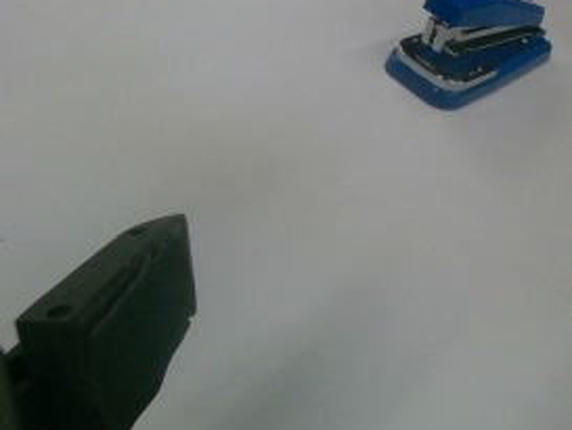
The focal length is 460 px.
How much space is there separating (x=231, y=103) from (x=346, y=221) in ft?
0.307

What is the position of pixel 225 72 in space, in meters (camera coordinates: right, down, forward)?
(-0.033, -0.080, 0.260)

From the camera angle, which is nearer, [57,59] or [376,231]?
[376,231]

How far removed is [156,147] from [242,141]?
3.9 cm

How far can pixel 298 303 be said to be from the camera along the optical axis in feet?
0.569

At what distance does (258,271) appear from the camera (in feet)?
0.592

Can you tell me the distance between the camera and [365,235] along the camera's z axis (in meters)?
0.196

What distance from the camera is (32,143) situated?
0.700 ft

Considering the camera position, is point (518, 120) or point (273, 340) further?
point (518, 120)

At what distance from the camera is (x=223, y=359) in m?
0.158

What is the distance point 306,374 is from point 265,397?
0.052 ft

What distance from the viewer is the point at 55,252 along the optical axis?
0.179 m

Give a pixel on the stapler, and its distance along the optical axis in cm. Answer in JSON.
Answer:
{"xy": [470, 40], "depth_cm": 26.2}

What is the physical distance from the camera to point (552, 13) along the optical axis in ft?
1.206

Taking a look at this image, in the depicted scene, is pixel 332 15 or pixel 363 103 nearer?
pixel 363 103

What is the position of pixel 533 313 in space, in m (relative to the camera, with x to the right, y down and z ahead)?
(0.102, 0.041, 0.177)

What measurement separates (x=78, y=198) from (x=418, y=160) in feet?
0.515

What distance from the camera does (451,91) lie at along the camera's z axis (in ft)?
0.837
